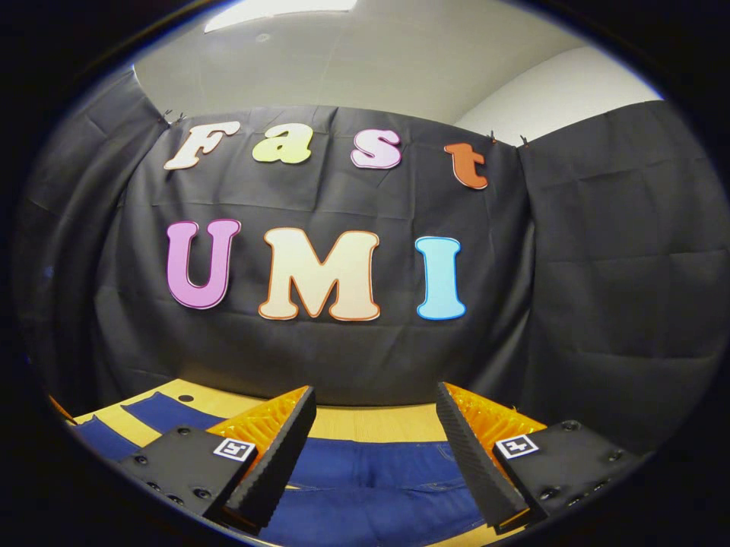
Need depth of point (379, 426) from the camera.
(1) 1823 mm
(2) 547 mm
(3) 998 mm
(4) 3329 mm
(2) 547 mm
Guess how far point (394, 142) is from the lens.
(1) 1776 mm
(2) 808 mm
(2) 808 mm
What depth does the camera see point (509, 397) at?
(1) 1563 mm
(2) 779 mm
(2) 779 mm
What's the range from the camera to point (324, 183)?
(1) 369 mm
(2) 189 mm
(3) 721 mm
(3) 721 mm
